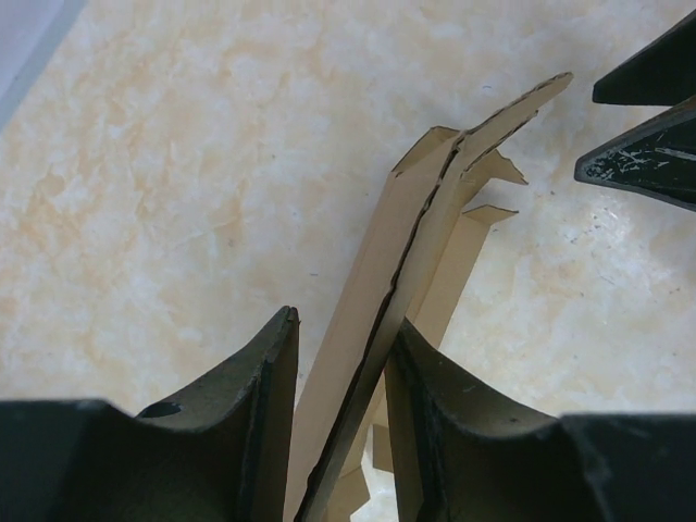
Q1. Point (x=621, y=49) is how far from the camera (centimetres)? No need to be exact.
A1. From the lens, point (x=621, y=49) is about 36 cm away.

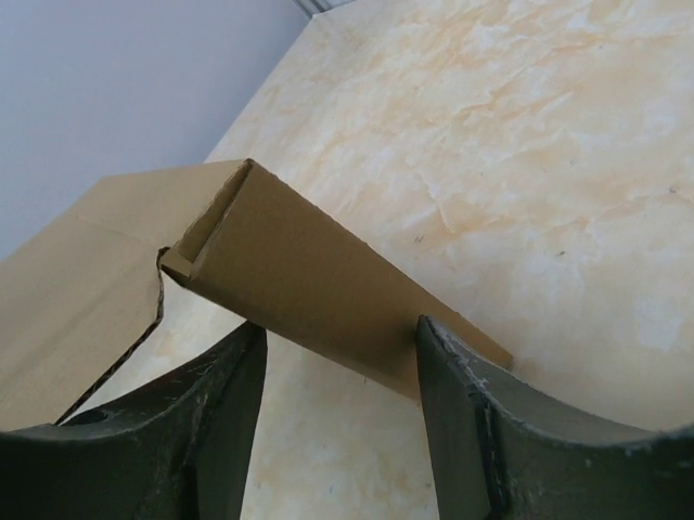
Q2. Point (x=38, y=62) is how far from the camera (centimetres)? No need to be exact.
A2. From the lens, point (x=38, y=62) is about 64 cm away.

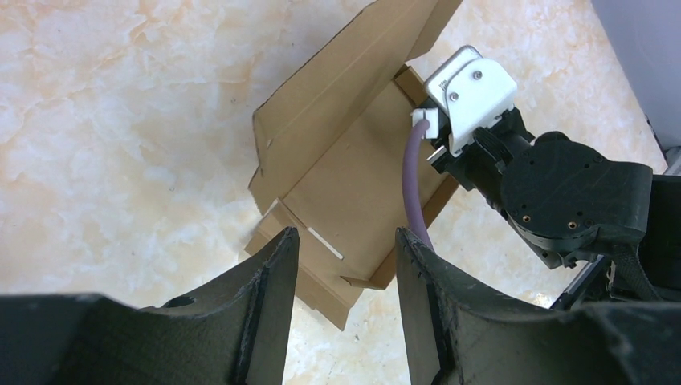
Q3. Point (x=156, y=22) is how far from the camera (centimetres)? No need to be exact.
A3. From the lens, point (x=156, y=22) is about 31 cm away.

